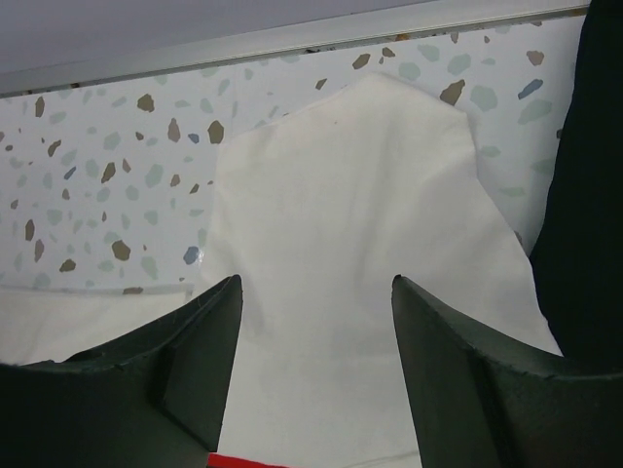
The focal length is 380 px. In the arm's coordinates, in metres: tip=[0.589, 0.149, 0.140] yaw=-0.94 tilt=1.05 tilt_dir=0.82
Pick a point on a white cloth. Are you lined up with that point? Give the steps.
White cloth: pixel (44, 326)
Where the gripper would land if lowered vertically: (369, 289)
Error right in the picture ~ -0.297 m
Error up in the picture ~ -0.032 m
Picture right, in the arm's axes = (cos(yaw), sin(yaw)) = (cos(-0.94), sin(-0.94)) = (0.590, -0.808)
Picture up, in the arm's axes = (-sin(yaw), cos(yaw)) = (0.808, 0.590)
Move = error right * picture right + error up * picture up = -0.297 * (0.590, -0.808) + (-0.032) * (0.808, 0.590) = (-0.201, 0.221) m
Goal = tip + move = (0.589, 0.149) + (-0.201, 0.221) = (0.388, 0.370) m
Distance to move = sqrt((-0.201)**2 + 0.221**2) = 0.299 m
Lined up (within 0.02 m)? 0.299 >= 0.02, so no
